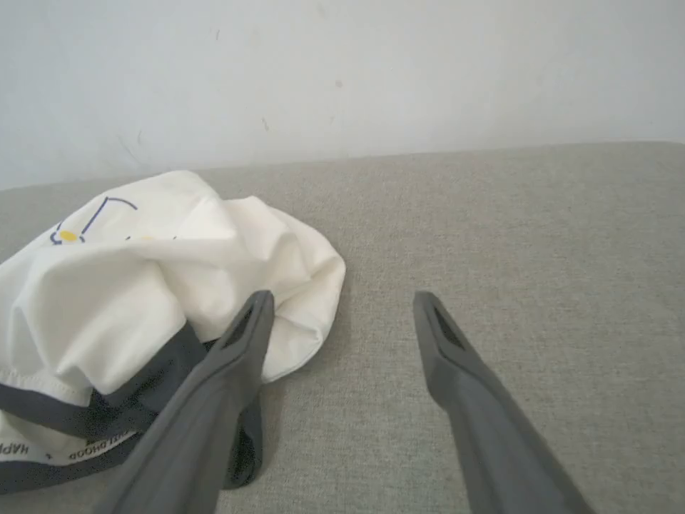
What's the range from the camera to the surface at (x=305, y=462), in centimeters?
Around 17.7 centimeters
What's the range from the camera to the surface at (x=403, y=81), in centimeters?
Around 47.2 centimeters
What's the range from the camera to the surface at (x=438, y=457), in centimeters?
Around 17.1 centimeters
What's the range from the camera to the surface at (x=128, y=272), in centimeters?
Around 16.5 centimeters
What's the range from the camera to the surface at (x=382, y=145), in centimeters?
Around 54.3 centimeters
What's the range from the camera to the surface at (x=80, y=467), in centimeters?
Around 16.5 centimeters
